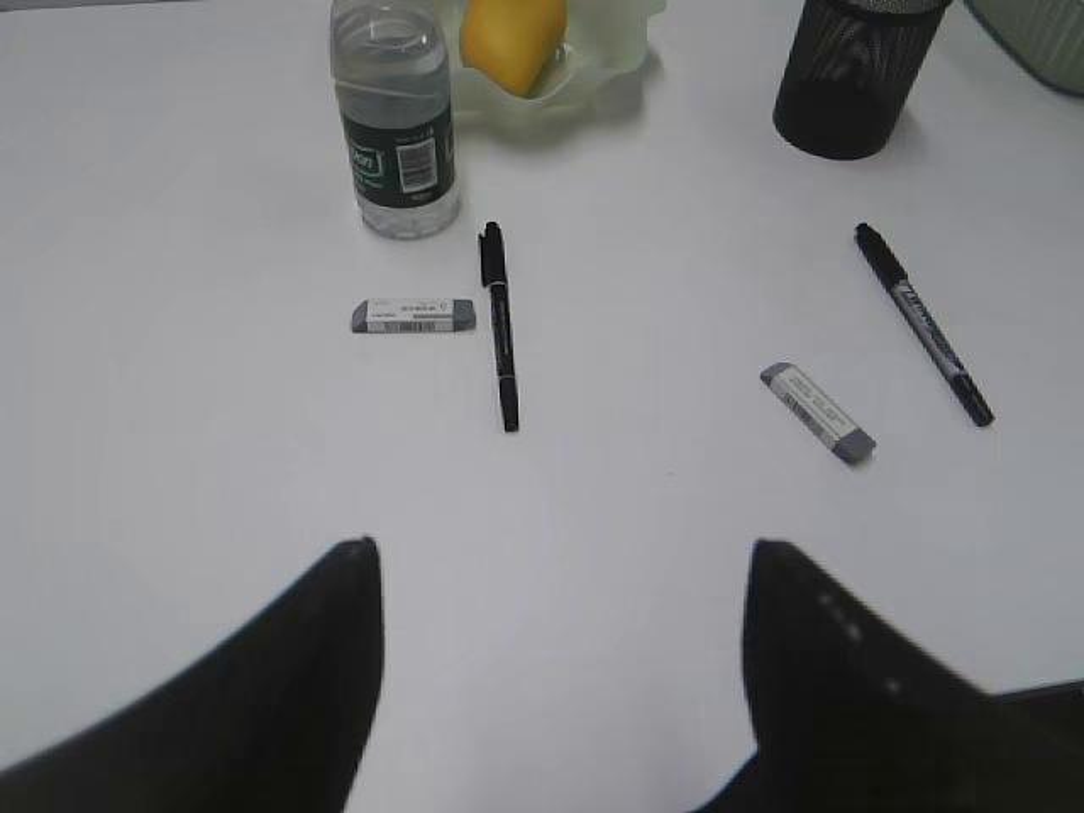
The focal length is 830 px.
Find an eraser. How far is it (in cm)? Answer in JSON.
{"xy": [412, 314], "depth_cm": 44.1}
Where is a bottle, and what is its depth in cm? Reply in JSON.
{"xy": [395, 138], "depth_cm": 42.7}
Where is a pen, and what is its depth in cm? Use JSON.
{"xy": [500, 320], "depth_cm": 44.0}
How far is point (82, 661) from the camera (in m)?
0.338
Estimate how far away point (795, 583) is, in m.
0.102
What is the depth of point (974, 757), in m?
0.068
